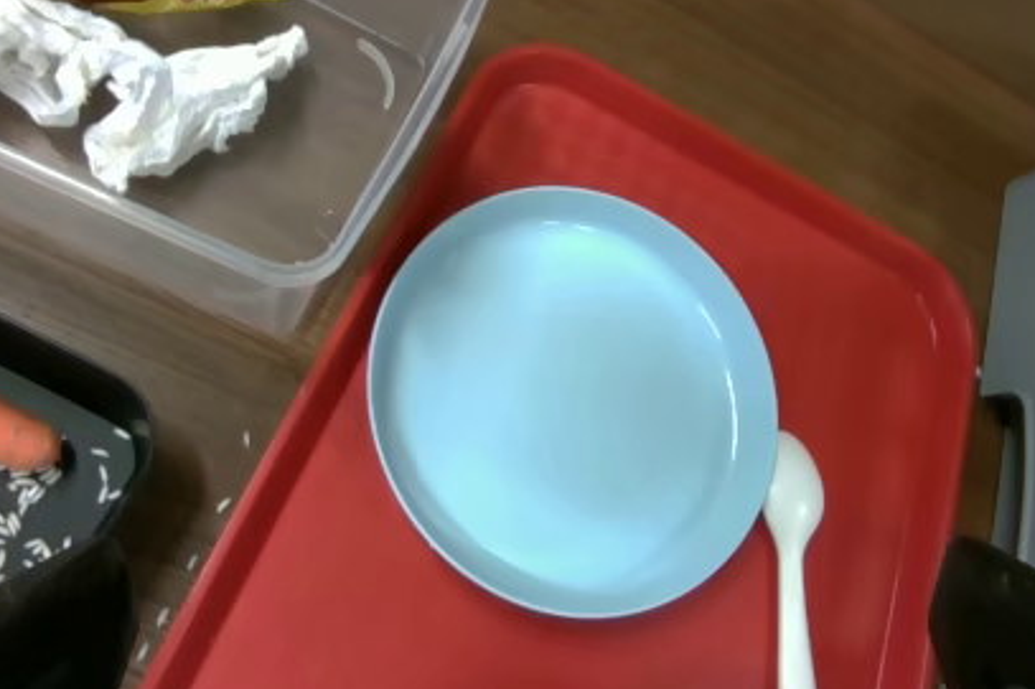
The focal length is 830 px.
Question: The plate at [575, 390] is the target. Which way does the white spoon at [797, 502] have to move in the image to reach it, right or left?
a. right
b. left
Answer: b

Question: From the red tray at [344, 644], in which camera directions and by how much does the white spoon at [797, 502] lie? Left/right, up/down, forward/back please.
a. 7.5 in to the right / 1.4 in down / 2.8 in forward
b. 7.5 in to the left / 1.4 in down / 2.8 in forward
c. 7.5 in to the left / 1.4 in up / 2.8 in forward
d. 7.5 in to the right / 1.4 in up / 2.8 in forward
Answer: d

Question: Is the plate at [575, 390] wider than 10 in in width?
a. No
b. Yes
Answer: a

